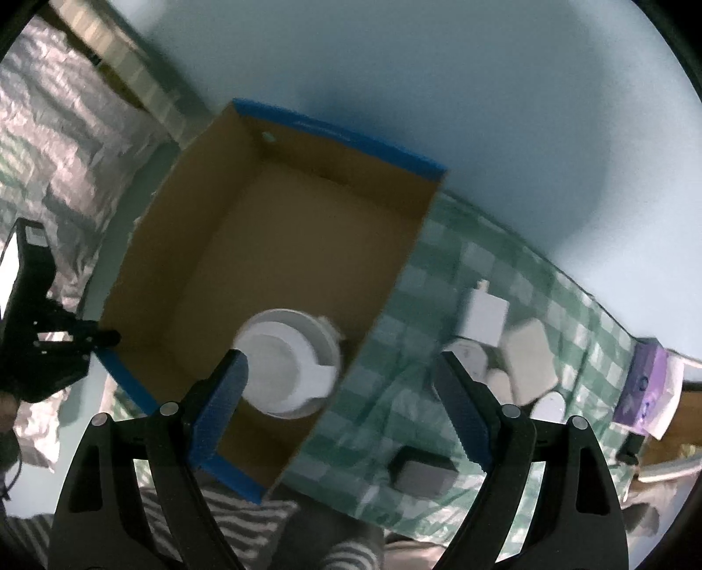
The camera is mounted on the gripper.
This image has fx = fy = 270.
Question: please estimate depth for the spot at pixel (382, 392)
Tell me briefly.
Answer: Close to 10.4 inches.

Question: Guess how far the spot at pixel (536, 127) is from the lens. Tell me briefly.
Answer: Close to 5.6 inches.

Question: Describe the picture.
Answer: A gripper with two dark fingers reaches over a table with a checked cloth, an open cardboard box holding a round white item, and several small white and dark objects beside it.

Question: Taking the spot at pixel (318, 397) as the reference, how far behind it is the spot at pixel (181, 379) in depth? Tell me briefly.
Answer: Looks like 3.7 inches.

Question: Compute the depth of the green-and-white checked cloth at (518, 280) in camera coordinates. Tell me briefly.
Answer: 10.7 inches or so.

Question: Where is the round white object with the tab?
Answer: It is inside the open cardboard box with blue edges.

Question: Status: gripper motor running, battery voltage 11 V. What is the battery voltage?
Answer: 11 V

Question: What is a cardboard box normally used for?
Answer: Storing or carrying things

